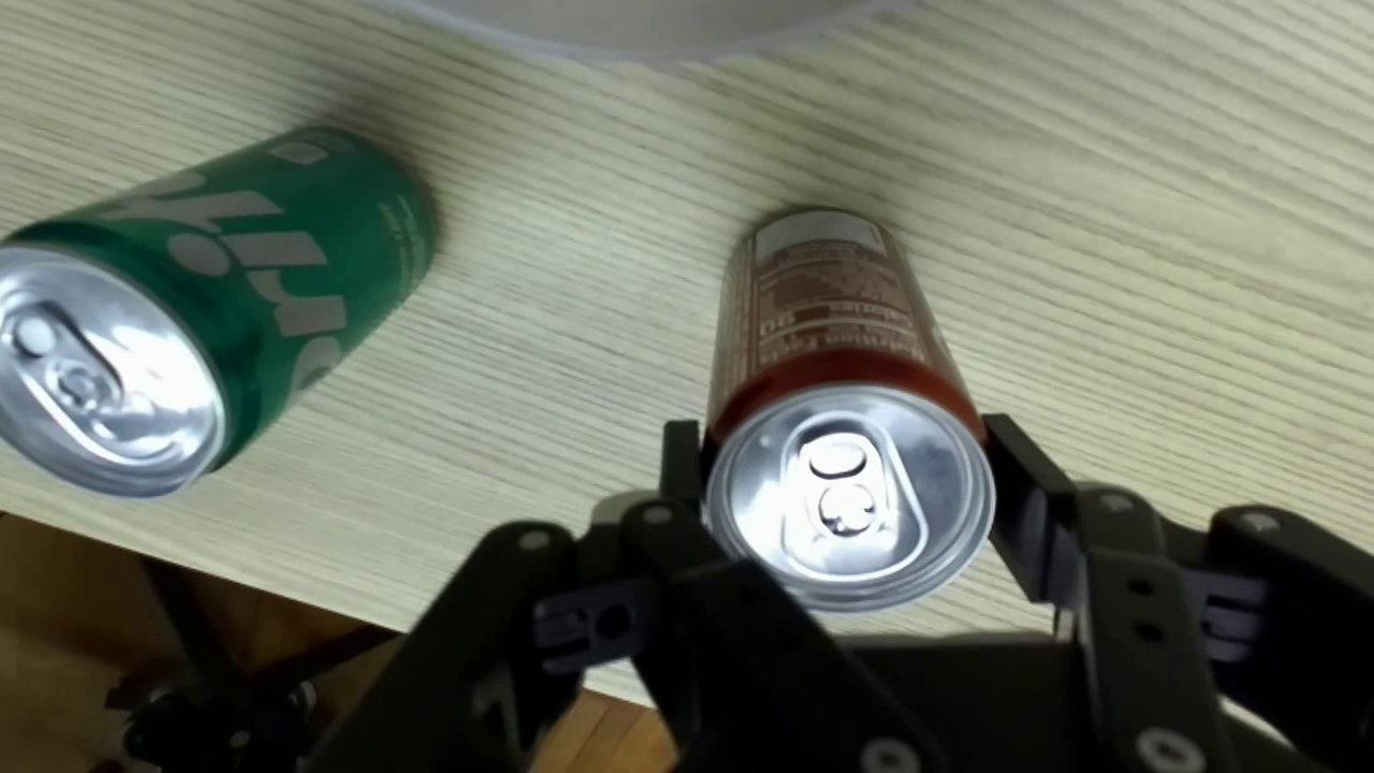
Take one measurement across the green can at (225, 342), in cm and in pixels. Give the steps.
Real span: about 5.8 cm
Edge pixels: (166, 178), (259, 436)
Span in the image = sqrt((259 - 166)^2 + (436 - 178)^2) = 274 px
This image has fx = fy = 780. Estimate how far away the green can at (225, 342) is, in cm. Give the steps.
Distance = focal length * real span / span in the image = 780 * 5.8 / 274 = 16.5 cm
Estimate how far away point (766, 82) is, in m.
0.210
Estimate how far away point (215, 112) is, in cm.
22.6
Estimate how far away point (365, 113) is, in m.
0.223
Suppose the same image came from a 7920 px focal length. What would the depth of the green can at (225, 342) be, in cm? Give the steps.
Distance = focal length * real span / span in the image = 7920 * 5.8 / 274 = 167.6 cm
